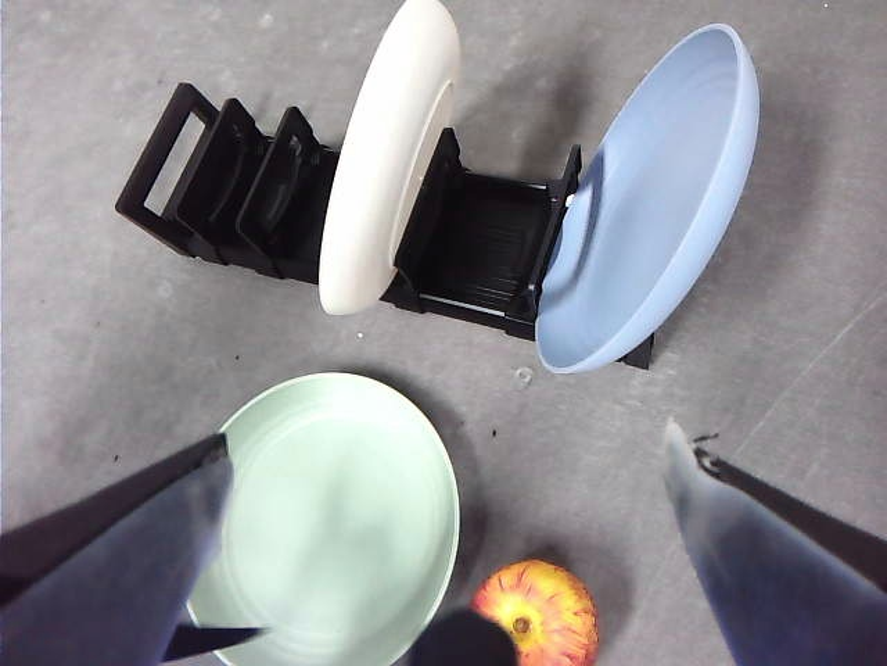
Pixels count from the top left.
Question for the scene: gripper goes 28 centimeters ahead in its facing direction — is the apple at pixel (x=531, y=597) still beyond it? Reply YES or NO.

NO

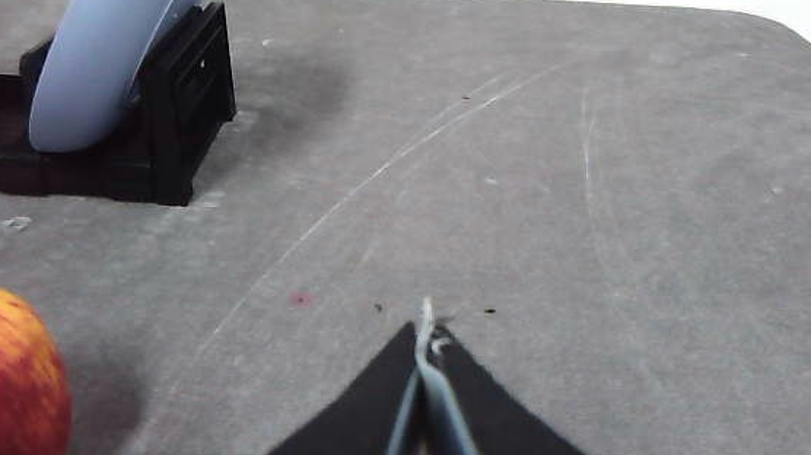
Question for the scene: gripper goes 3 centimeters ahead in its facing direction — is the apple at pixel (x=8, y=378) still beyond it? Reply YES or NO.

YES

